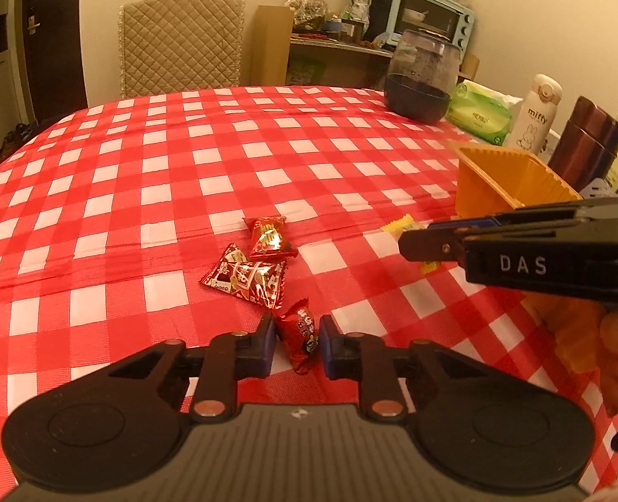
camera to pixel (395, 359) distance pls
Answer in centimeters. Leave out the unit.
Answer: 9.1
is pixel (86, 312) nearer to camera compared to pixel (240, 352)
(yes/no)
Answer: No
Depth ordering question: pixel (374, 277) in front of pixel (249, 181) relative to the camera? (yes/no)
Answer: Yes
Is pixel (513, 106) nearer to the point the photo was taken from than pixel (125, 351)? (yes/no)
Answer: No
What is the Euclidean distance between pixel (125, 351) and pixel (395, 359)? Answer in centimeters. Leave out the unit.
Answer: 14.1
How distant is pixel (513, 106) from pixel (374, 277)? Answer in centimeters. Leave out the unit.
Answer: 55.4
Compute the norm of the vector from pixel (86, 312) to pixel (240, 352). Answer in centimeters. Leave out the unit.
Answer: 12.6
